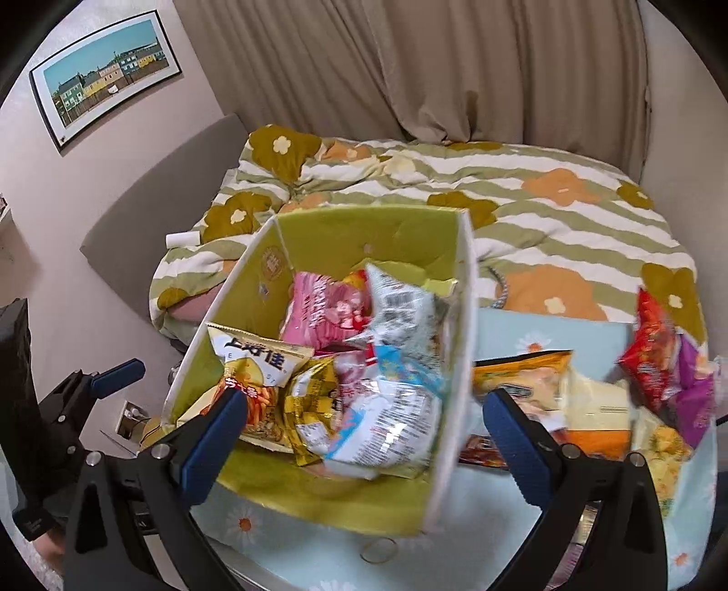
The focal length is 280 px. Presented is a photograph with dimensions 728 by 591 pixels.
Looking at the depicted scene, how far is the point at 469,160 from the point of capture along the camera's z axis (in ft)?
2.864

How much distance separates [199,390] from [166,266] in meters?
0.766

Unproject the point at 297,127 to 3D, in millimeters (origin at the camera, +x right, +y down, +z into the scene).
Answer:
(-355, -982, 1237)

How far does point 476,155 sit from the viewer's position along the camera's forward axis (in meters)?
0.872

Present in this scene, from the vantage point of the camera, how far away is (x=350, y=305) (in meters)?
0.304

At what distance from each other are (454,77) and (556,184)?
621 mm

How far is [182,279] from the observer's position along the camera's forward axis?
728mm

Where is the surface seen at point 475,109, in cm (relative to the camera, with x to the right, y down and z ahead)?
(47.9, -86.2, 90.5)

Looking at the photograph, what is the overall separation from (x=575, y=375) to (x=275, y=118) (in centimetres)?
162.0

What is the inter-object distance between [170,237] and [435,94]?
1207 mm

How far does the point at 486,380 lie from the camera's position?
0.789 ft

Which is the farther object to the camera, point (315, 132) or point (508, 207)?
point (315, 132)

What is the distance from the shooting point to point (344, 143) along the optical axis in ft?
3.555

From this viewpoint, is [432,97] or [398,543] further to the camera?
[432,97]

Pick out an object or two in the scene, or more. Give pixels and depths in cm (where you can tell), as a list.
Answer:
- red packet [650,349]
- orange-and-yellow chip bag [523,368]: 22.8 cm
- green-lined cardboard box [318,237]: 35.8 cm
- pale daisy-print table [509,327]: 31.8 cm

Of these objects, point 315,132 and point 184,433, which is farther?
point 315,132

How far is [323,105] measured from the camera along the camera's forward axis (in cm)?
111.4

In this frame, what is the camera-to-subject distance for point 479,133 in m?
1.009
